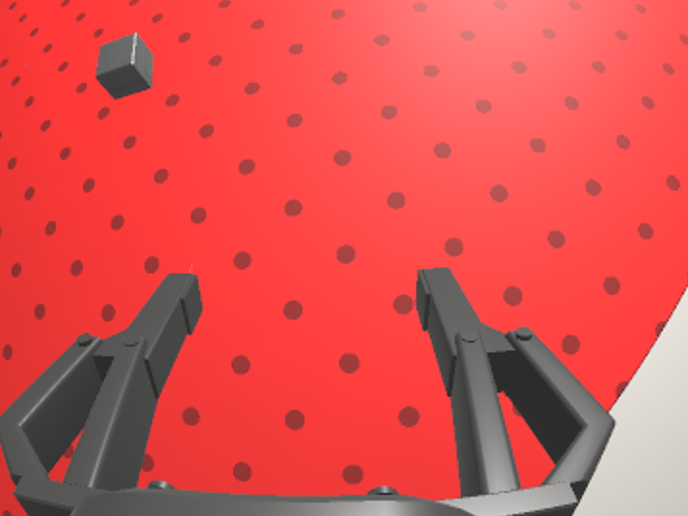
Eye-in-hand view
distance camera the spot at 157,212 35.0 centimetres
Guess how far the spot at 575,14 is from the lens. 35.6 centimetres
How far does the spot at 606,316 sit from the block @ 124,66? 41.5 centimetres
Depth reading at the block @ 124,66? 34.9 centimetres
Seen from the camera, which is farther off, the spot at 455,51 or the spot at 606,316? the spot at 455,51
please estimate depth for the spot at 249,382 30.8 centimetres
